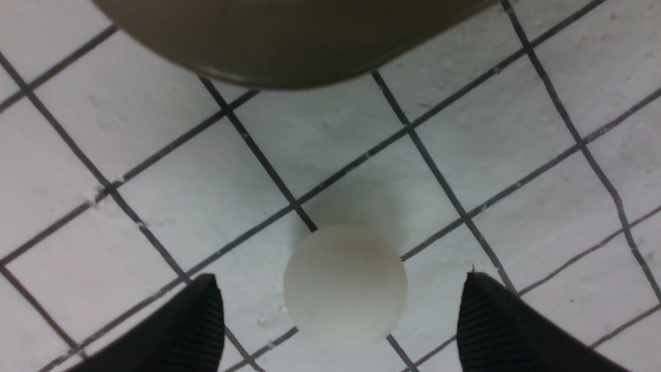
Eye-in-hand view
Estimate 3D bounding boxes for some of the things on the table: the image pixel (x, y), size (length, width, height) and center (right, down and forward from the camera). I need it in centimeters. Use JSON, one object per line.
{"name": "white ball", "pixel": [345, 287], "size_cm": [3.7, 3.5, 3.2], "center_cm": [0.4, 2.9, 15.0]}

